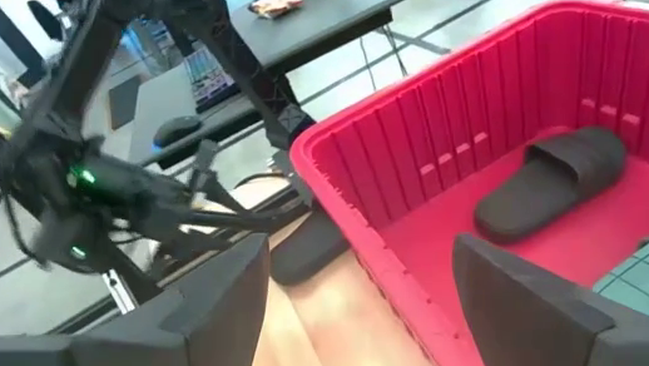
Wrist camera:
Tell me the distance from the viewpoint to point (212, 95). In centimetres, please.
100.7 centimetres
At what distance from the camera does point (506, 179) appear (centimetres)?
55.7 centimetres
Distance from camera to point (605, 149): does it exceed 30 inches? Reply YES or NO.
NO
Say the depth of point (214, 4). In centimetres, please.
49.7 centimetres
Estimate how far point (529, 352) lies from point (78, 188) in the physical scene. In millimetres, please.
485 millimetres
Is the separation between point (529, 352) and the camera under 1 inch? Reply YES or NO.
NO
